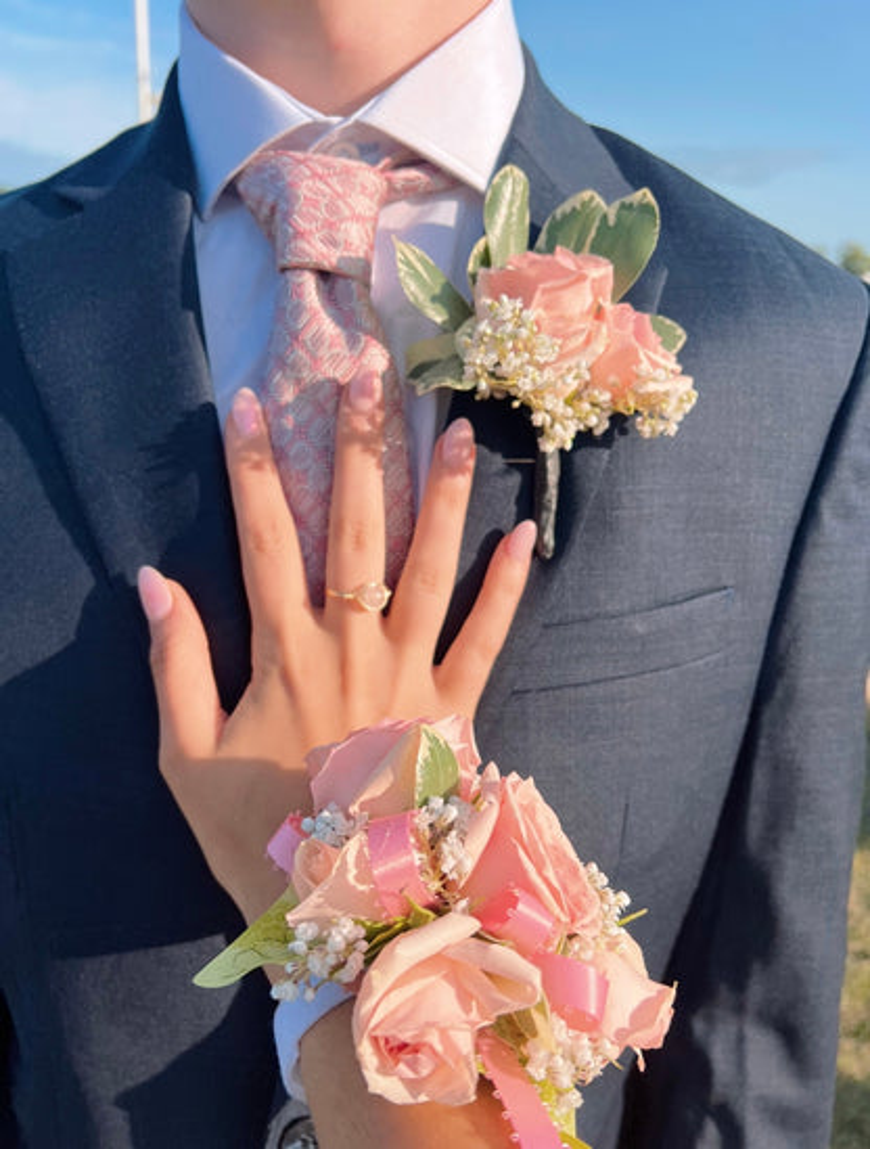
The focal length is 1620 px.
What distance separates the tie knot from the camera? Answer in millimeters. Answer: Around 599 millimetres.
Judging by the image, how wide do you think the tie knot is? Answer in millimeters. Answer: I'd put it at 46 millimetres.
